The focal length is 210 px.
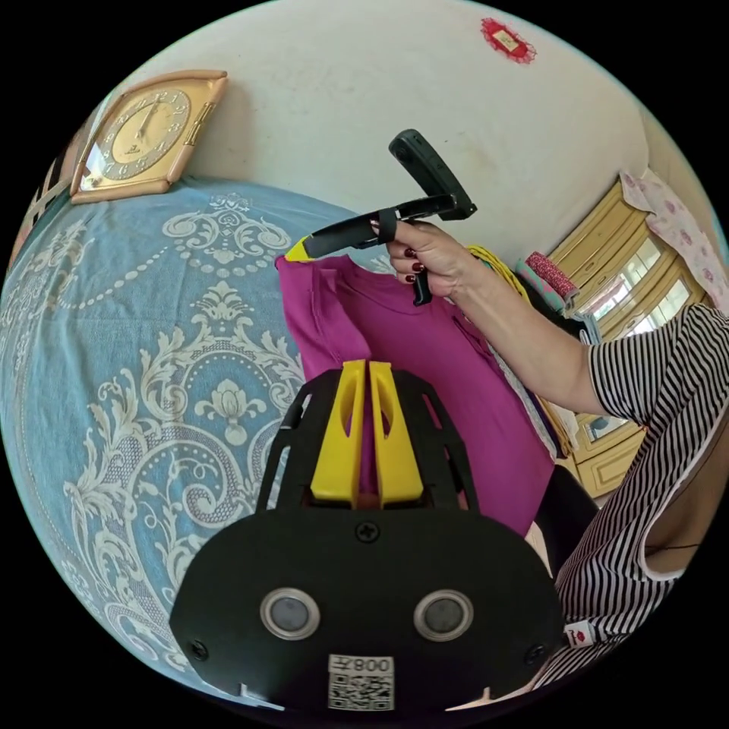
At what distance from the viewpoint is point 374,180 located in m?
0.594

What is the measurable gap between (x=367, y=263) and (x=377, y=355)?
28.6cm

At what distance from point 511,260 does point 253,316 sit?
5.518 feet

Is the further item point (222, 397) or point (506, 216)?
point (506, 216)

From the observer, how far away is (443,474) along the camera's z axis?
6.6cm

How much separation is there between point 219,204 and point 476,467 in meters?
0.745

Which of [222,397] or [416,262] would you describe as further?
[416,262]

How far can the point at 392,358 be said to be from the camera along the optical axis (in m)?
0.340

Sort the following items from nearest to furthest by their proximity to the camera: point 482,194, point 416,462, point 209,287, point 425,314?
point 416,462 < point 209,287 < point 425,314 < point 482,194

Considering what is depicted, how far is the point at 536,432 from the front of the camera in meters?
0.500

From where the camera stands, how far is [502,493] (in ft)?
1.005

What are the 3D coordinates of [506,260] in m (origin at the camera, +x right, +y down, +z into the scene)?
(0.961, -0.782, 1.190)

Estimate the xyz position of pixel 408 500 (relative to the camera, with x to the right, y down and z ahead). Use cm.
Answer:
(1.3, 4.2, 6.2)

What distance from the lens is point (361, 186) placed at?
1.979ft

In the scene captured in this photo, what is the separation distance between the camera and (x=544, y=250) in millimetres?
1179

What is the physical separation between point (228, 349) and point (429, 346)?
35.3 centimetres

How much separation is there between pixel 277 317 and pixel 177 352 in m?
0.133

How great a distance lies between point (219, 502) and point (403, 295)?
1.590 feet

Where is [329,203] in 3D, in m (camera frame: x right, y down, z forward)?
(-0.134, -0.576, 0.592)

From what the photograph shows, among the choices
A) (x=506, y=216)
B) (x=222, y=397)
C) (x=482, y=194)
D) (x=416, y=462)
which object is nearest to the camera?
(x=416, y=462)

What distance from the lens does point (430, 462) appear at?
0.070 meters

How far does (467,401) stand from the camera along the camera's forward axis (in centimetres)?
39.3
